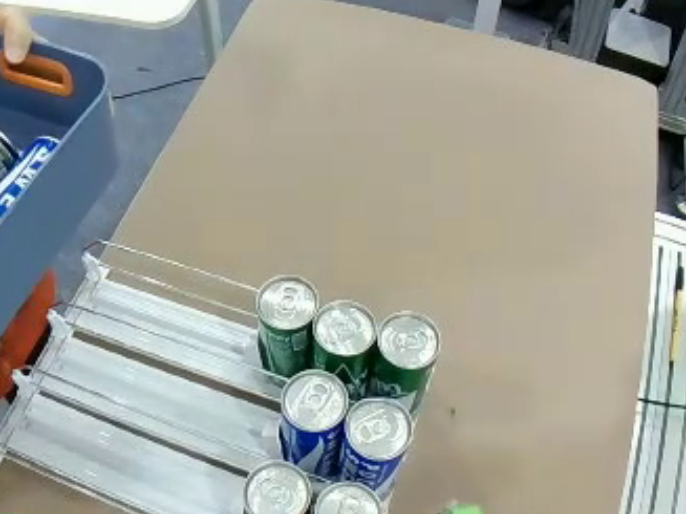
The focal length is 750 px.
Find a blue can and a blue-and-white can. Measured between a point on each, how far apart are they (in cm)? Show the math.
Blue can: pixel (313, 401), depth ≈ 56.9 cm
Blue-and-white can: pixel (380, 426), depth ≈ 55.6 cm
Offset in the image plane ≈ 5.3 cm
Depth offset = 56.9 − 55.6 = 1.3 cm
Distance = √(offset in the image plane² + depth offset²) = √(5.3² + 1.3²) = 5.5 cm
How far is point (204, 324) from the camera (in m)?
0.769
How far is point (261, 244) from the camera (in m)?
0.825
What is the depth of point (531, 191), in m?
0.840
